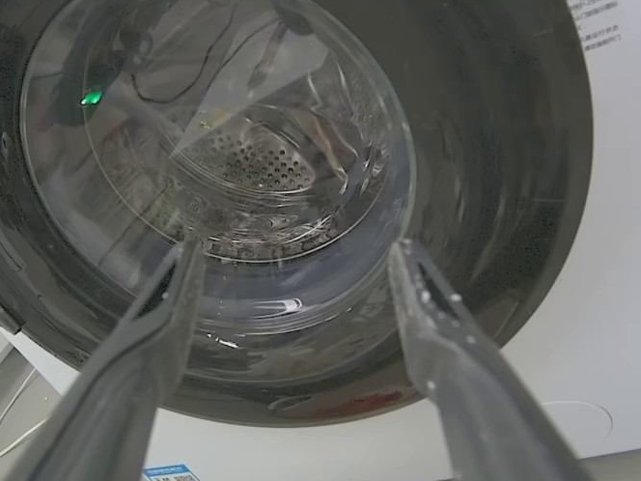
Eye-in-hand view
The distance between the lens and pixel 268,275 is 45.1 cm.
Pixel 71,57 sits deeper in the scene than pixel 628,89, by 4.3 cm.
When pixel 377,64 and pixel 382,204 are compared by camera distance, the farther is pixel 382,204.
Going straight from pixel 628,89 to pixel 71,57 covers 36.6 cm.
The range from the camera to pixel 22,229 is 38.8 cm.
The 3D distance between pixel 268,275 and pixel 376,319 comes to 11.3 cm.
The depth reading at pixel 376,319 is 39.9 cm.
